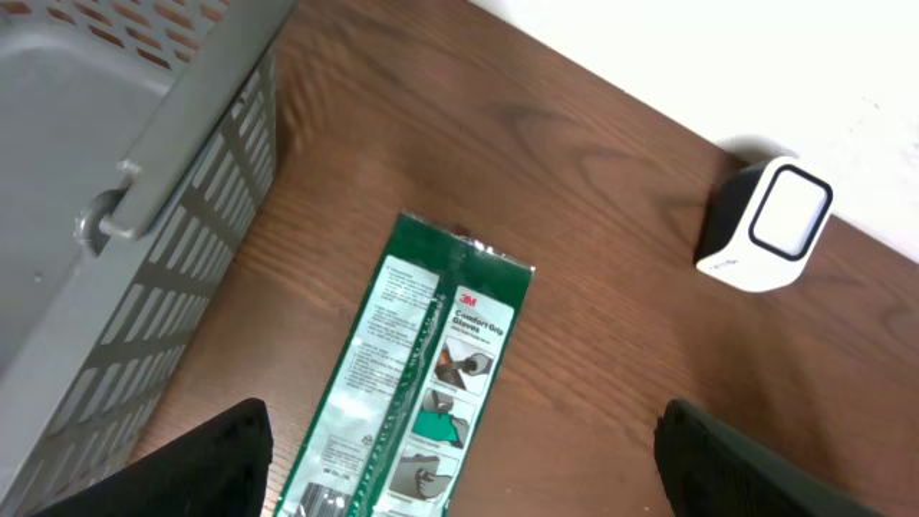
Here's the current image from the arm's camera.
To hide the part of the grey basket at column 145, row 72, which half of the photo should you cover, the left or right?
A) right B) left
Answer: B
To extend this photo's scene beyond the gripper, continuing away from the green packet at column 397, row 418, should I add canvas on the left or right edge?
A) right B) left
Answer: A
